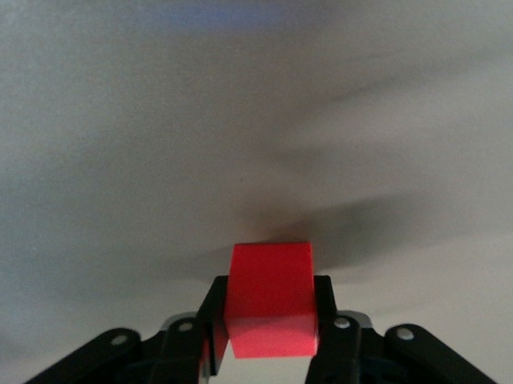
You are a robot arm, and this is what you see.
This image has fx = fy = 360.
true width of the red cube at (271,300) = 35 millimetres.
